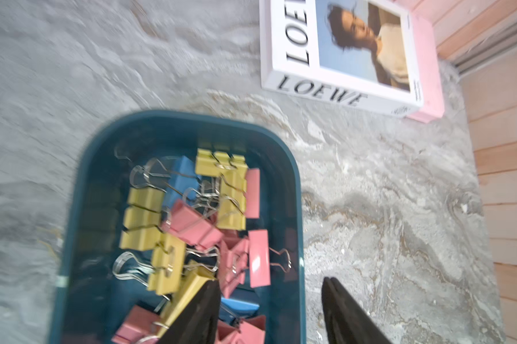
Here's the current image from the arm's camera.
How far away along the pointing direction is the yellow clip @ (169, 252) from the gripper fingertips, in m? approximately 0.062 meters
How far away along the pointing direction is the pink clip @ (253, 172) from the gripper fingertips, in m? approximately 0.127 meters
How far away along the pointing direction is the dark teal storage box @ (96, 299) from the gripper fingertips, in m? approximately 0.028 meters
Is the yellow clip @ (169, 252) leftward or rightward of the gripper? left
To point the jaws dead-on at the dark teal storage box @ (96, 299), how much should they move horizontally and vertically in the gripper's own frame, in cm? left 13.1 centimeters, then down 5.5 centimeters
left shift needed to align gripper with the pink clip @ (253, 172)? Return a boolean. true
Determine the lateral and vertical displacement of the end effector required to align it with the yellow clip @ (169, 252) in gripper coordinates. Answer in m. left 0.089 meters, then down 0.046 meters
